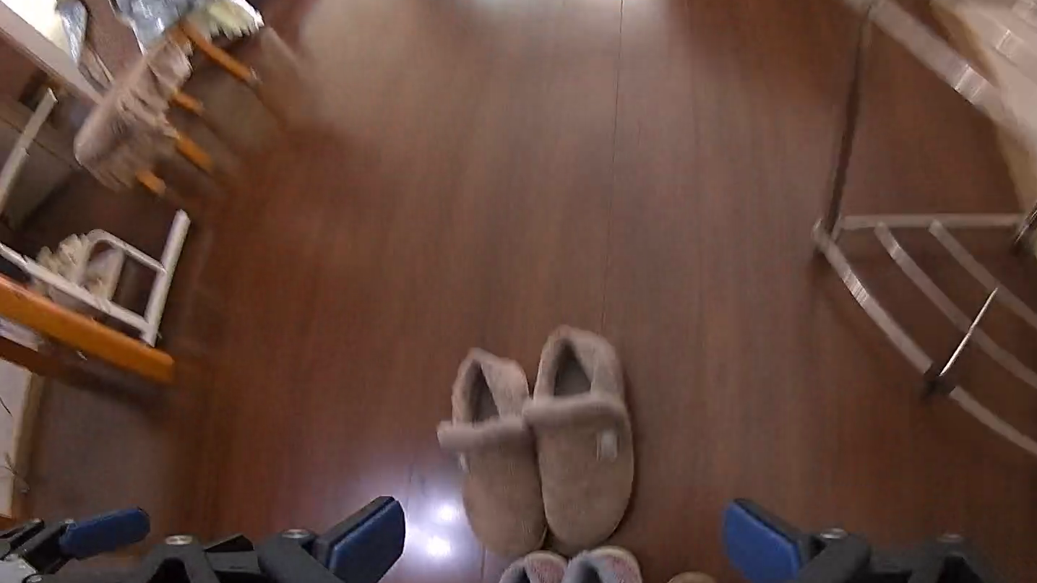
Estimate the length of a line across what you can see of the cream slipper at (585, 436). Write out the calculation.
Actual size ≈ 11.9 cm
Opposite edges: (537, 444), (630, 429)
Apparent size = √((630 − 537)² + (444 − 429)²) = 94 px
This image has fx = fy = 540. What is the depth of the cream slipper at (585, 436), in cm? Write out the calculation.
Distance from the camera = focal length × actual size / apparent size = 540 × 11.9 / 94 = 68.4 cm
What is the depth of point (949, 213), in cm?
64.9
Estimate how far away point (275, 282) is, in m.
1.044
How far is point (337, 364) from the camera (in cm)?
91.3
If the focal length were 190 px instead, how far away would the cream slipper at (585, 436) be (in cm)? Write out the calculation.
Distance from the camera = focal length × actual size / apparent size = 190 × 11.9 / 94 = 24.1 cm
